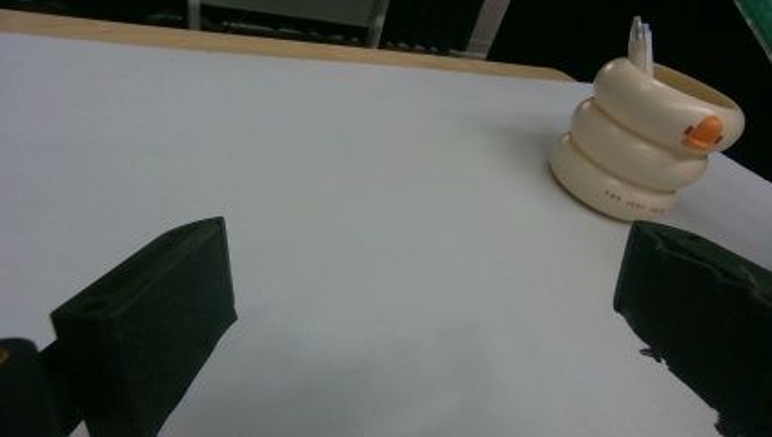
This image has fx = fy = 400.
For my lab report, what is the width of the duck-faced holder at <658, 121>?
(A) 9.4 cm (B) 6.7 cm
(A) 9.4 cm
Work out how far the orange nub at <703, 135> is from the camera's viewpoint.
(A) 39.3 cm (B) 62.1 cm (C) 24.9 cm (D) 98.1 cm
(C) 24.9 cm
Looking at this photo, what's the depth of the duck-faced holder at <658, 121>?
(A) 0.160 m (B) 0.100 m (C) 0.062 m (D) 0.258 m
(D) 0.258 m
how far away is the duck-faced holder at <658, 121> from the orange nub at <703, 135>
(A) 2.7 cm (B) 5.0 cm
(A) 2.7 cm
